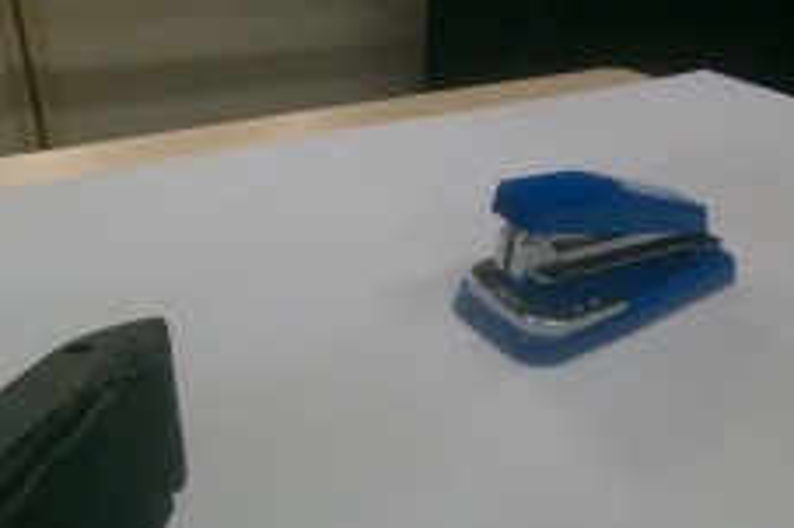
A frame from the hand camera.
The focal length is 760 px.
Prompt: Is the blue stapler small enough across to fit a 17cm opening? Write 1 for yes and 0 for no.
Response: 1

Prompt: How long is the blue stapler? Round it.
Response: About 11cm

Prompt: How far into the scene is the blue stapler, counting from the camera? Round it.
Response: About 31cm

